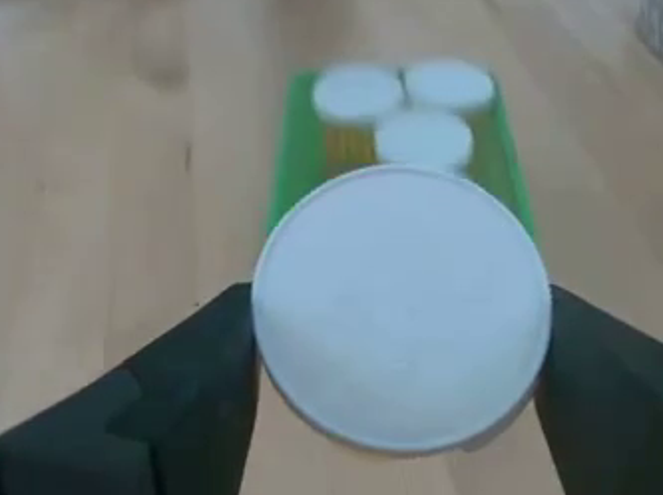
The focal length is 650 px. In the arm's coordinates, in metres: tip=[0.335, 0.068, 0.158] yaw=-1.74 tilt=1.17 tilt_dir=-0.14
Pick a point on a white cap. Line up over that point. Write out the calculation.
White cap: at (399, 291)
Going straight down, the gripper lands at: (386, 326)
Error right in the image ≈ 0.002 m
Error up in the image ≈ -0.004 m
Image right, in the arm's axes = (cos(yaw), sin(yaw)) = (cos(-1.74), sin(-1.74)) = (-0.168, -0.986)
Image up, in the arm's axes = (-sin(yaw), cos(yaw)) = (0.986, -0.168)
Move = error right × image right + error up × image up = 0.002 × (-0.168, -0.986) + (-0.004) × (0.986, -0.168) = (-0.004, -0.001) m
Goal = tip + move = (0.335, 0.068) + (-0.004, -0.001) = (0.331, 0.067) m
Distance to move = √((-0.004)² + (-0.001)²) = 0.004 m
Lined up before the move (within 0.02 m)? 0.004 < 0.02, so yes
